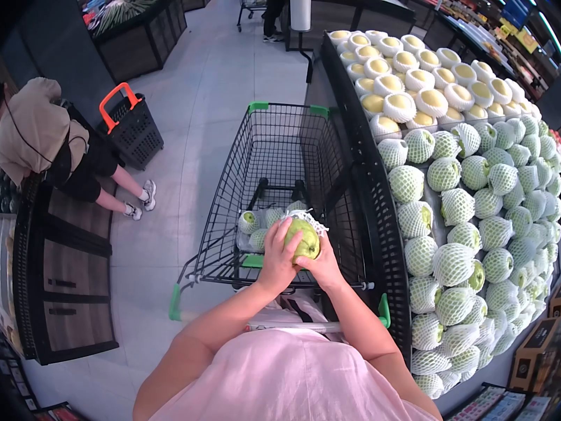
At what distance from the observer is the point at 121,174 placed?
112.3cm

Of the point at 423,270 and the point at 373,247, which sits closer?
the point at 423,270

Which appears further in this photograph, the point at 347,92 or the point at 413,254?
the point at 347,92

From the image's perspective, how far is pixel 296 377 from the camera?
222mm

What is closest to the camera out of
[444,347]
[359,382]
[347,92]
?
[359,382]

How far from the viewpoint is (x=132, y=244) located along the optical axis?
4.557 ft

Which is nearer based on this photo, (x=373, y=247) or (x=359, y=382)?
(x=359, y=382)

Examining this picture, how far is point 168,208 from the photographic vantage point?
1.49m

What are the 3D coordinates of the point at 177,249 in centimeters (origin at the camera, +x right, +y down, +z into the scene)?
(-74.4, 27.8, 140.8)

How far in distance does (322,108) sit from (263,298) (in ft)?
2.56

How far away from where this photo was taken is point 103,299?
1.13 metres

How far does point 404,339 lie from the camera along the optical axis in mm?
400

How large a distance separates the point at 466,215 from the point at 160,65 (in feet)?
10.97

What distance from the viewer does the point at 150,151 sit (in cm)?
150.4

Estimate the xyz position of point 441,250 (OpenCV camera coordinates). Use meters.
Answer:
(0.361, 0.092, 0.383)

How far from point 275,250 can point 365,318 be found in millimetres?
229

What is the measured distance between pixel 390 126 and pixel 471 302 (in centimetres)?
52.5

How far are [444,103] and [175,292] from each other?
2.966 feet

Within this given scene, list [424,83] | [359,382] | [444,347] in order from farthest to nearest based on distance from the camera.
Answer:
[424,83], [444,347], [359,382]

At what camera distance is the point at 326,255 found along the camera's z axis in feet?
1.36

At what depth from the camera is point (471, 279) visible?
13.44 inches

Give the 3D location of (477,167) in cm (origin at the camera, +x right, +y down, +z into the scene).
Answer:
(53.3, -11.9, 39.6)

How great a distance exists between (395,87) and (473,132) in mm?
287
